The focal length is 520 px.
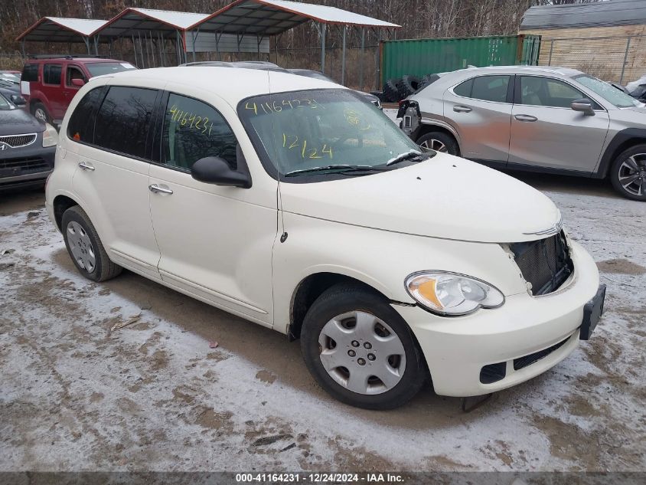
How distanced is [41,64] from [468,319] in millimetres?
16029

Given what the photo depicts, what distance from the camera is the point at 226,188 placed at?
3.24 m

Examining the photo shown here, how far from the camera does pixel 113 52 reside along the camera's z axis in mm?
34947

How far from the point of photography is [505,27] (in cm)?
3054

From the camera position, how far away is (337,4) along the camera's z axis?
3441 centimetres

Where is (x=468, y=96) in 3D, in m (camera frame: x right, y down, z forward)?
(2.20, -2.20, 7.84)

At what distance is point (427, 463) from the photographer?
2.57 meters

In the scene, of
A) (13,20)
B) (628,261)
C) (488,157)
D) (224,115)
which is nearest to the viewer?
(224,115)

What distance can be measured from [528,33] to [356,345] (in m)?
23.3

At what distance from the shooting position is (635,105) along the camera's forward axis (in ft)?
23.5

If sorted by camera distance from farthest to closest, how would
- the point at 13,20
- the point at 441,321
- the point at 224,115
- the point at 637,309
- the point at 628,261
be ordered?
the point at 13,20 > the point at 628,261 > the point at 637,309 > the point at 224,115 > the point at 441,321

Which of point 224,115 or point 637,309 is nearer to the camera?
point 224,115

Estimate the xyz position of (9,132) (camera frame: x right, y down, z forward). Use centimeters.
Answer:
(-443, -155, 733)

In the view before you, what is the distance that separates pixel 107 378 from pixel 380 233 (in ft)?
6.51

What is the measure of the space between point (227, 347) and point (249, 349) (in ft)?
0.53

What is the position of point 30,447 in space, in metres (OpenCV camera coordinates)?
(-1.53, 1.07, 2.72)

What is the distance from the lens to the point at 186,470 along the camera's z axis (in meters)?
2.56

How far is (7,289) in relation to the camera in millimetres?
4611

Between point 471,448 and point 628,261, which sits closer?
point 471,448

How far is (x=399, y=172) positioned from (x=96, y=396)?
231 cm

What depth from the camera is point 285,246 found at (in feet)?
9.88

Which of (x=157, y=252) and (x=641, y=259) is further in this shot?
(x=641, y=259)

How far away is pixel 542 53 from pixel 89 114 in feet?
67.8
